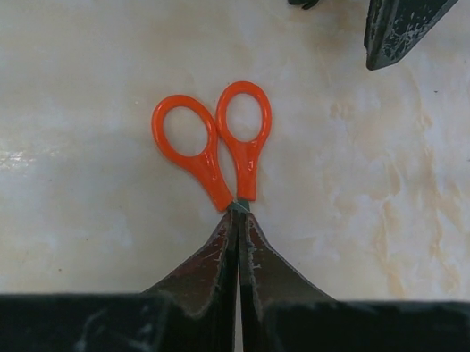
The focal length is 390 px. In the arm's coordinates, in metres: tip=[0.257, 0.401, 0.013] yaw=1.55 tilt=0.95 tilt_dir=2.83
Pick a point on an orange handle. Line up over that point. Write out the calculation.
Orange handle: pixel (244, 149)
Where the gripper would land: (234, 221)
Gap right in the picture: about 0.003 m
Gap up in the picture: about 0.028 m
Picture right, in the arm's axes = (cos(yaw), sin(yaw)) = (cos(1.55), sin(1.55)) = (0.021, 1.000)
Picture up, in the arm's axes = (-sin(yaw), cos(yaw)) = (-1.000, 0.021)
Move = gap right * picture right + gap up * picture up = 0.003 * (0.021, 1.000) + 0.028 * (-1.000, 0.021) = (-0.028, 0.004) m
Target = tip + move = (0.257, 0.401) + (-0.028, 0.004) = (0.229, 0.405) m
Length of the move = sqrt((-0.028)^2 + 0.004^2) = 0.028 m
Lined up before the move (within 0.02 m)? 0.028 >= 0.02, so no
